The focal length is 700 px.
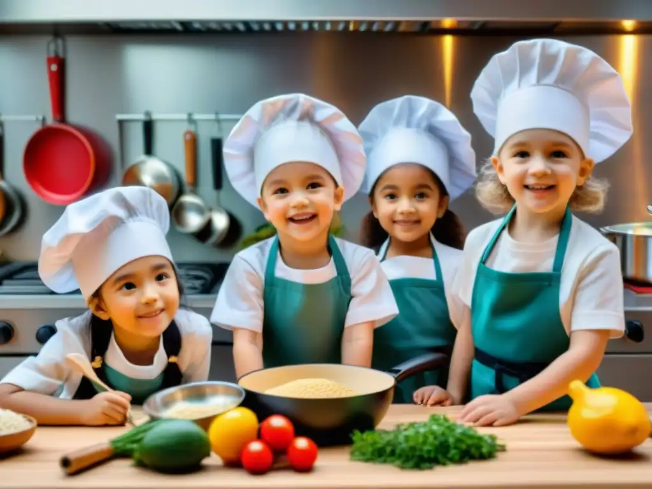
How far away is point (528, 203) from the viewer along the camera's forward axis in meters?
1.12

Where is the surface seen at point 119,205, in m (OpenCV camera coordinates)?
(-0.33, -0.06, 1.12)

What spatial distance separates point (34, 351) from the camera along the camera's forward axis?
1879mm

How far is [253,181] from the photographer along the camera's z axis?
1.34 metres

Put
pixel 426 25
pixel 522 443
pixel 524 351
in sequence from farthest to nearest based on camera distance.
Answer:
pixel 426 25, pixel 524 351, pixel 522 443

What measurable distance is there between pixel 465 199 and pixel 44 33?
148cm

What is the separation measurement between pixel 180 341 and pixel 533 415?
1.98 ft

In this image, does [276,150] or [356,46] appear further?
[356,46]

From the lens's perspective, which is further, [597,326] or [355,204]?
[355,204]

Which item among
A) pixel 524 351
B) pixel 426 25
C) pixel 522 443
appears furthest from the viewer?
pixel 426 25

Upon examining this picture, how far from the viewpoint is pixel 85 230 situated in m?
1.04

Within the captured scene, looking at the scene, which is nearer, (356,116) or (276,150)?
(276,150)

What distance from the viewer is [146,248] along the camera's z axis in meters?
1.10

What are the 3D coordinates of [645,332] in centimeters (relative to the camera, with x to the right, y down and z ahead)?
(84, 23, 183)

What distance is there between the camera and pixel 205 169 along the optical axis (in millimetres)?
2287

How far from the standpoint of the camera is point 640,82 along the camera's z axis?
229cm

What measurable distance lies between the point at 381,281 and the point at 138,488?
65 cm

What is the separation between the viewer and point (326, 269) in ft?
4.20

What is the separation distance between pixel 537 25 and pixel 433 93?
0.38m

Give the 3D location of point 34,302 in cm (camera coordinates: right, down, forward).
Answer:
(-77, 15, 185)

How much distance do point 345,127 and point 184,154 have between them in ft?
3.72

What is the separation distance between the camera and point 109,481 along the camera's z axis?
0.78 metres

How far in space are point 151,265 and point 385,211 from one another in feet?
1.86
